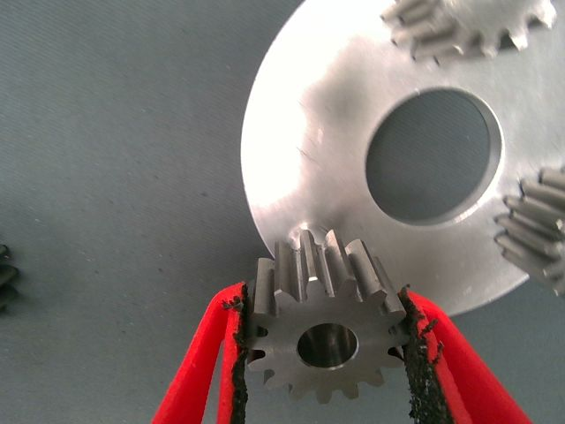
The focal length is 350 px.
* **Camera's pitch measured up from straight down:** 19°
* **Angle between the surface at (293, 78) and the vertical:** 88°
